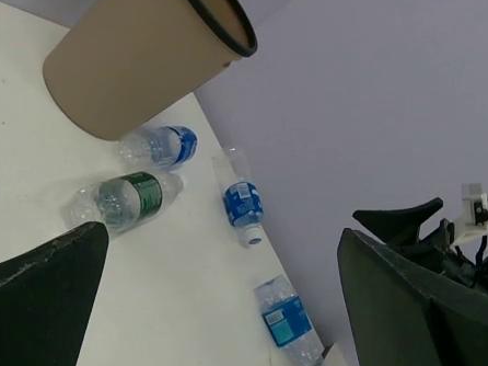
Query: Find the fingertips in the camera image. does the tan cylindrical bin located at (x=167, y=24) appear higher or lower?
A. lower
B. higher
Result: B
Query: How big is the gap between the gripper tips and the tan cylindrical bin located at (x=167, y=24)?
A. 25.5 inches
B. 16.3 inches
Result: B
